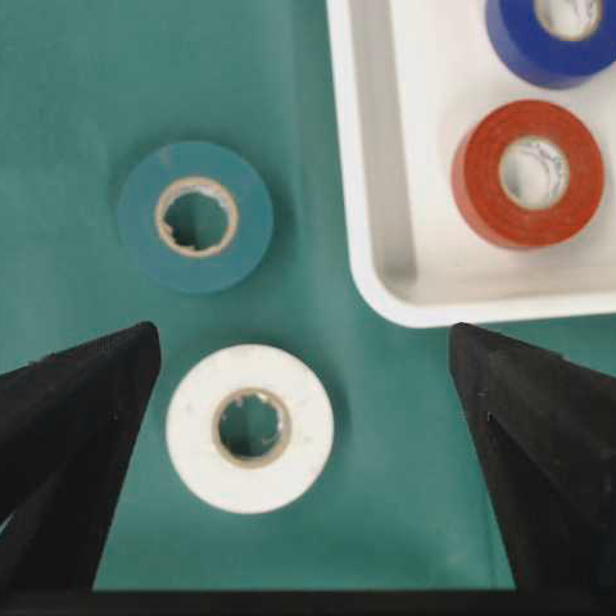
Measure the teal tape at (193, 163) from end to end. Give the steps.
True size ≈ 6.9 cm
Endpoints: (154, 153), (239, 280)
Size in pixels = √((239 − 154)² + (280 − 153)²) = 153 px
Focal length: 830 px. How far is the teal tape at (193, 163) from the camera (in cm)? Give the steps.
Depth = focal length × true size / size in pixels = 830 × 6.9 / 153 = 37.4 cm
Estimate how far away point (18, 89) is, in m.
0.383
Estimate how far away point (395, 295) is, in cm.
37.2
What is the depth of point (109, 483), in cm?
13.8
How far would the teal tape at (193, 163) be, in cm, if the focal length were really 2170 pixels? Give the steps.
Depth = focal length × true size / size in pixels = 2170 × 6.9 / 153 = 97.9 cm
